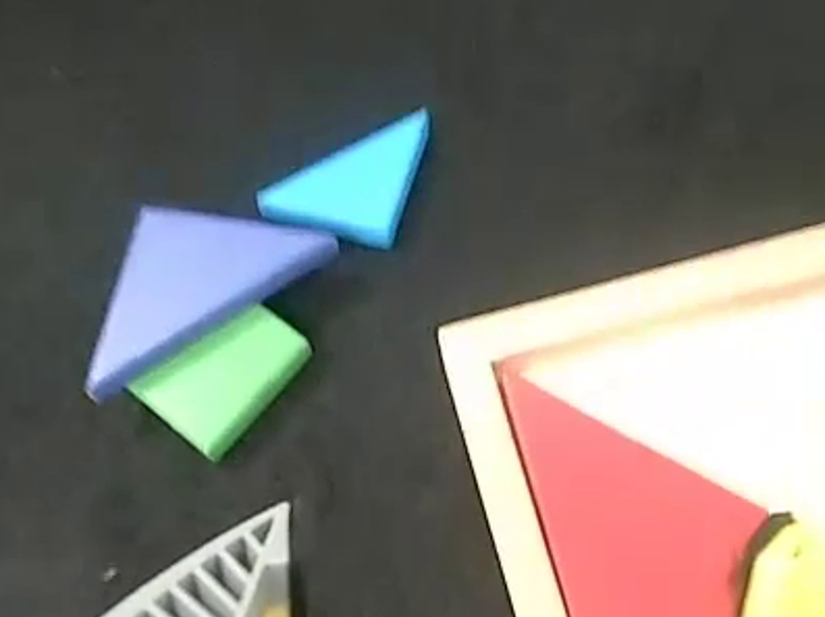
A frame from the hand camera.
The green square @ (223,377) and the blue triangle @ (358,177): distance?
about 57 mm
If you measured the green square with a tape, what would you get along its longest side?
about 35 mm
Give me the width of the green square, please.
about 23 mm
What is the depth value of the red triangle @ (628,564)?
about 192 mm
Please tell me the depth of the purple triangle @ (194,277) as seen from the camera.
about 212 mm
